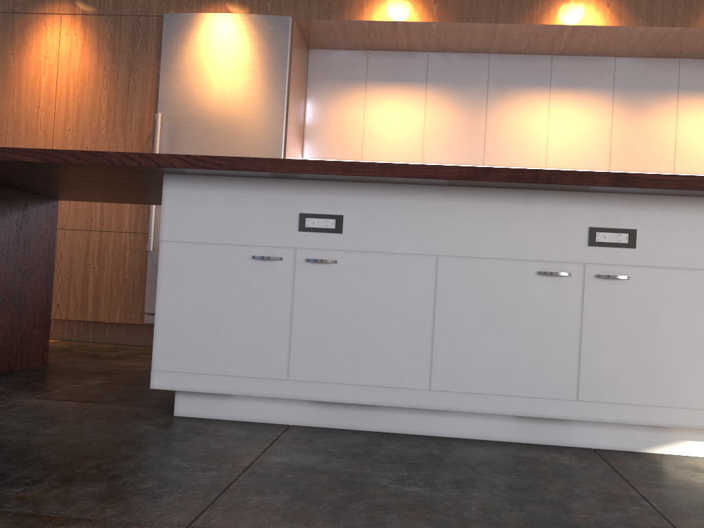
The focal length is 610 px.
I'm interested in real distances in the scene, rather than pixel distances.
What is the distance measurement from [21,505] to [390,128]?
4019 mm

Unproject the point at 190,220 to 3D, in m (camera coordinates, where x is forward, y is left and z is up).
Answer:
(2.26, 0.70, 0.21)

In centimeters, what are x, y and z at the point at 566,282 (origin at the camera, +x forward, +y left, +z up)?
(215, -67, -2)

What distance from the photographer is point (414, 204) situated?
2195 mm

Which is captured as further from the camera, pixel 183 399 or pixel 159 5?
pixel 159 5

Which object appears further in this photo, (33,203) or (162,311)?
(33,203)

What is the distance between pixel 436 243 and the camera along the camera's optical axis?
2185 millimetres

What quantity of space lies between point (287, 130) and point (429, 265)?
2584 mm

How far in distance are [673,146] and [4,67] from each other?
16.8 ft

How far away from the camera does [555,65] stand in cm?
479

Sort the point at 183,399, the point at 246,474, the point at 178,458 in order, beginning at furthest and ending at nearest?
the point at 183,399 > the point at 178,458 > the point at 246,474

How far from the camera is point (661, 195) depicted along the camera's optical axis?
2.13m

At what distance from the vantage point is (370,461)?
1.86 meters

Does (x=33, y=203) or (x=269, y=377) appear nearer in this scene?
(x=269, y=377)

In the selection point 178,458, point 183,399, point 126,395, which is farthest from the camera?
point 126,395

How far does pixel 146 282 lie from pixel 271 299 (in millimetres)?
2537

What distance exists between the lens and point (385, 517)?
4.64ft

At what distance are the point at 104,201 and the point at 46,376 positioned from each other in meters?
0.96

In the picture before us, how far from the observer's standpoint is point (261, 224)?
88.2 inches

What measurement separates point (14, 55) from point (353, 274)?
154 inches

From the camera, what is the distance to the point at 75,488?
58.5 inches

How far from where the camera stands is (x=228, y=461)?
1.77 meters

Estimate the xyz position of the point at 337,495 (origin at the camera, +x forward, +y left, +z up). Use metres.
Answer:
(1.54, 0.10, -0.55)
